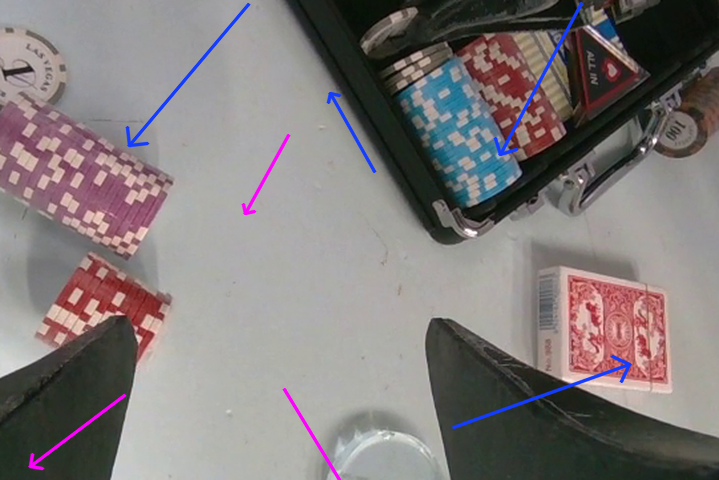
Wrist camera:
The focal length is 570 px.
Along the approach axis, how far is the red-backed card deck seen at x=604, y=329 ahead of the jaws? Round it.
4 in.
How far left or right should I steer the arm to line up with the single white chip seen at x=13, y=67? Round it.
4 in left.
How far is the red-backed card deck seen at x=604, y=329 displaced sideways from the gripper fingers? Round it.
7 in right.
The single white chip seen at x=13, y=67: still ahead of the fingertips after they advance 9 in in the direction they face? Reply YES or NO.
NO.
